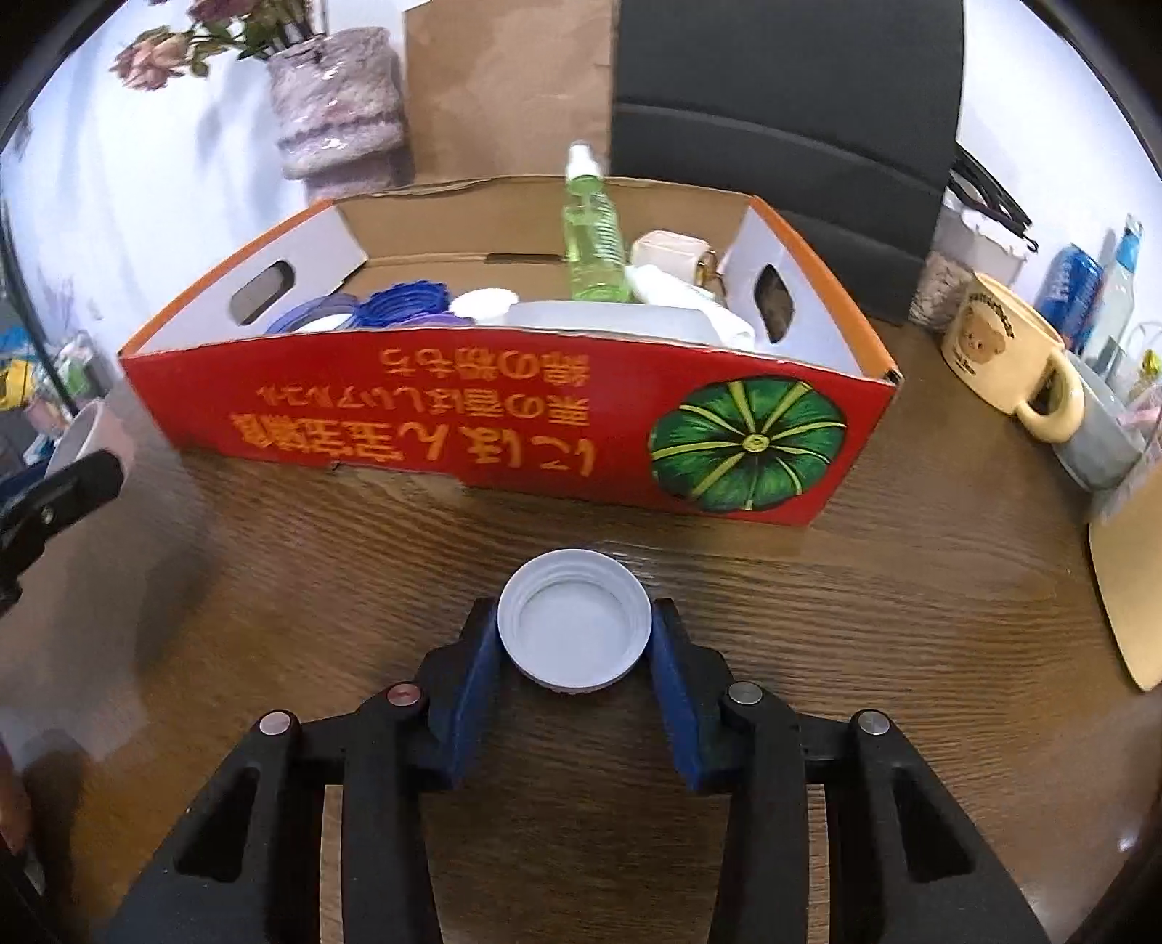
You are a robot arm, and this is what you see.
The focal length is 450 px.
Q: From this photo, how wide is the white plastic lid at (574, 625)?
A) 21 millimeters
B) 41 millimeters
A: B)
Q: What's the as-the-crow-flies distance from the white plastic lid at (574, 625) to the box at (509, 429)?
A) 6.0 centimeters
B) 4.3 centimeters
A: A)
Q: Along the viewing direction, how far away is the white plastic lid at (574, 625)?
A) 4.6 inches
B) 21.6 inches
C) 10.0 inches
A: A)
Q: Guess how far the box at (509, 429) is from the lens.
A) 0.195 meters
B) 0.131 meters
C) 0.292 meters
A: B)
